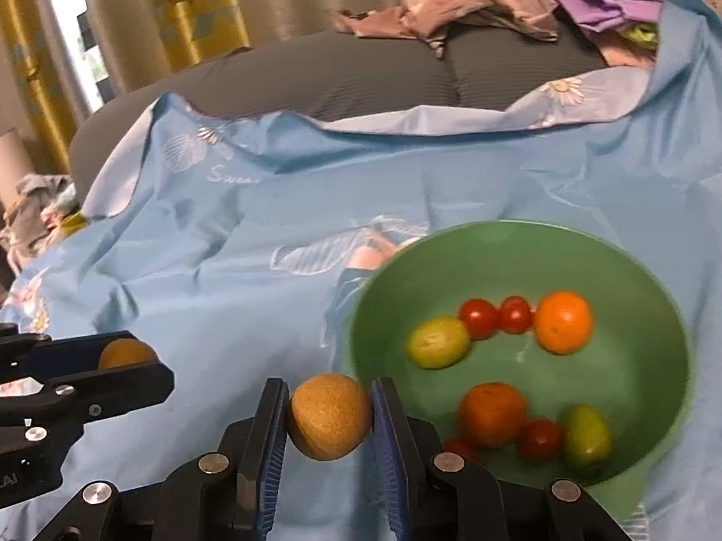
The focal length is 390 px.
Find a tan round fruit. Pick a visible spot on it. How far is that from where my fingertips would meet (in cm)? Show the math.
Where the fingertips would meet: pixel (332, 396), depth ≈ 12.9 cm
Tan round fruit: pixel (330, 417), depth ≈ 10.4 cm
Ahead = object depth - fingertip depth = 10.4 - 12.9 = -2.5 cm
Right of the fingertips ≈ -0.1 cm
Down from the fingertips ≈ -0.1 cm
Total distance = sqrt(ahead^2 + right^2 + down^2) = sqrt((-2.5)^2 + (-0.1)^2 + (-0.1)^2) = 2.5 cm
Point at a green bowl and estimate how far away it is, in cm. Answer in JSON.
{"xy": [650, 290], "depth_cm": 18.6}
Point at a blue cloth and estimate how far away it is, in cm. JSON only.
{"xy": [236, 285], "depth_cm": 38.1}
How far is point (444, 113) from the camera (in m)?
0.520
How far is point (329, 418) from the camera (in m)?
0.103
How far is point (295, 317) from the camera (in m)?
0.346
